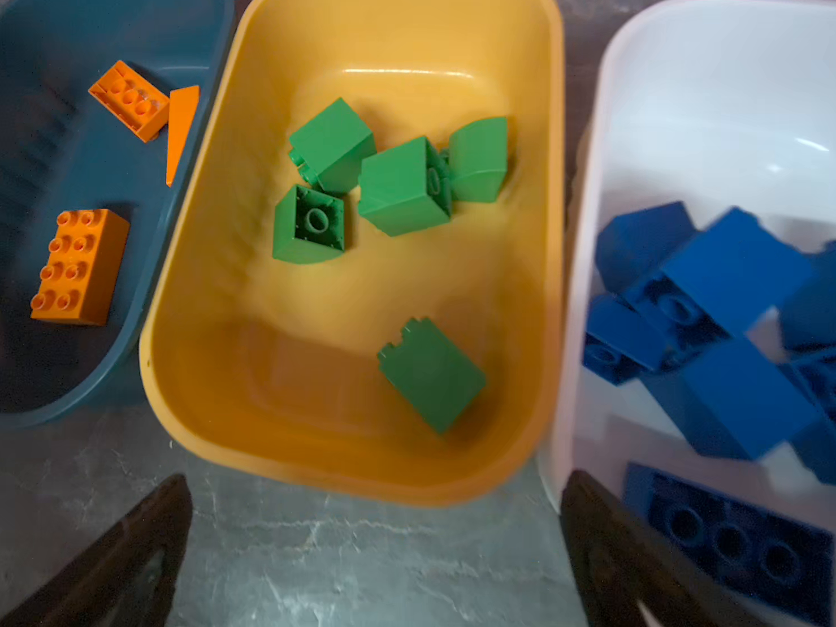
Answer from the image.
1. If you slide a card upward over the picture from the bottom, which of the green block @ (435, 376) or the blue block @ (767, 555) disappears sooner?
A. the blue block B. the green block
A
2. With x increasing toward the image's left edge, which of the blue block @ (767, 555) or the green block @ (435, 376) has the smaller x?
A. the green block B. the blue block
B
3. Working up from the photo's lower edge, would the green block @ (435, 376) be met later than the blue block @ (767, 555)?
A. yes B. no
A
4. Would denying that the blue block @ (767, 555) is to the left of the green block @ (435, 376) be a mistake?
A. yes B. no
B
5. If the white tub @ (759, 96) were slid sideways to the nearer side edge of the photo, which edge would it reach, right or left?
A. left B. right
B
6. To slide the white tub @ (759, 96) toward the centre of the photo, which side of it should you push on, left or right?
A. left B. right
B
